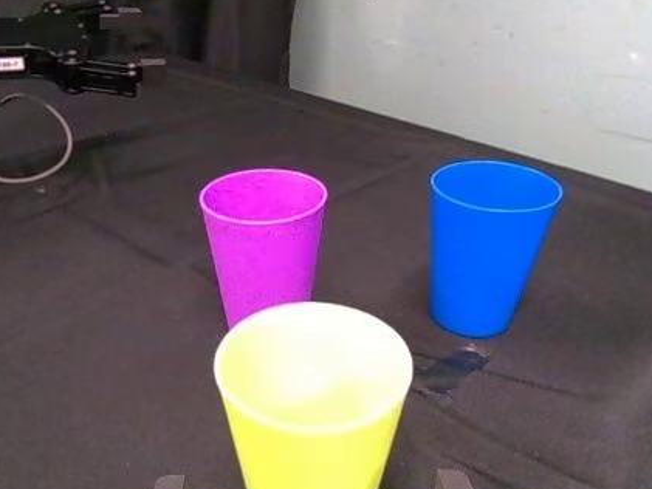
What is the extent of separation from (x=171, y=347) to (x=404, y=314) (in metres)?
0.14

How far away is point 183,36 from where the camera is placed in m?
0.95

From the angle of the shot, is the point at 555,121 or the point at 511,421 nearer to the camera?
the point at 511,421

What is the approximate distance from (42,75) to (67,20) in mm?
49

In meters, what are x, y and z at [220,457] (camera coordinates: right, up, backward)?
(-0.047, -0.094, -0.261)

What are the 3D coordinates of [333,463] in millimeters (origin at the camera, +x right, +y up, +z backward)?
(2, -65, -176)

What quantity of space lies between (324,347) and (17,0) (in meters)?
0.81

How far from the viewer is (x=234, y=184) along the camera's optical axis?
1.079ft

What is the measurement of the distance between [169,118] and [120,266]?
31.2 centimetres

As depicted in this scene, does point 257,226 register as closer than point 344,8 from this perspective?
Yes

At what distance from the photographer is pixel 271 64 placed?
0.96m

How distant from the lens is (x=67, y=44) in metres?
0.44

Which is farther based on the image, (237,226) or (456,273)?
(456,273)

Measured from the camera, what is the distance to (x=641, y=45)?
28.51 inches

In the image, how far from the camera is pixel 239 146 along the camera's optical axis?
59.5 centimetres

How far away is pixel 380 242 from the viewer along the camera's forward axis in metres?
0.43

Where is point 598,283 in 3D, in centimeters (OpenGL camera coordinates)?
(16.9, -2.5, -39.4)

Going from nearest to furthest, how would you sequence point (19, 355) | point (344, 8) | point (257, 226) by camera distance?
point (257, 226), point (19, 355), point (344, 8)

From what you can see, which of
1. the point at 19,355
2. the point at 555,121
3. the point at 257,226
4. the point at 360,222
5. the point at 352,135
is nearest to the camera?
the point at 257,226

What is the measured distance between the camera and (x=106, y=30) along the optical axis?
0.50m

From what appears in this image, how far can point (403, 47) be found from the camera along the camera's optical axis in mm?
958

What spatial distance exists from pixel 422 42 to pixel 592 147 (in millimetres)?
290

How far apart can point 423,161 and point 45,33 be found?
326 millimetres
